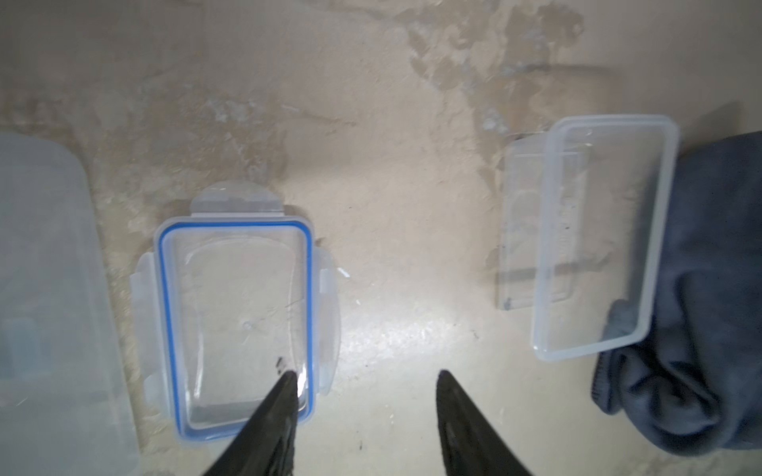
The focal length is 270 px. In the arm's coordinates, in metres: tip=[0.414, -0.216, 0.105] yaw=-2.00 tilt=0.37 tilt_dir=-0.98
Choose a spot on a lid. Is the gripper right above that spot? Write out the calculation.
Lid: at (67, 428)
Going straight down, the gripper lands at: (345, 296)
Gap right in the picture ≈ -0.158 m
Gap up in the picture ≈ -0.061 m
Picture right, in the arm's axes = (cos(yaw), sin(yaw)) = (cos(-2.00), sin(-2.00)) = (-0.416, -0.909)
Picture up, in the arm's axes = (-sin(yaw), cos(yaw)) = (0.909, -0.416)
Move = gap right × picture right + gap up × picture up = -0.158 × (-0.416, -0.909) + (-0.061) × (0.909, -0.416) = (0.010, 0.169) m
New position = tip + move = (0.414, -0.216) + (0.010, 0.169) = (0.424, -0.047) m
Distance to move = √(0.010² + 0.169²) = 0.169 m
Lined up (within 0.02 m)? 0.169 ≥ 0.02, so no
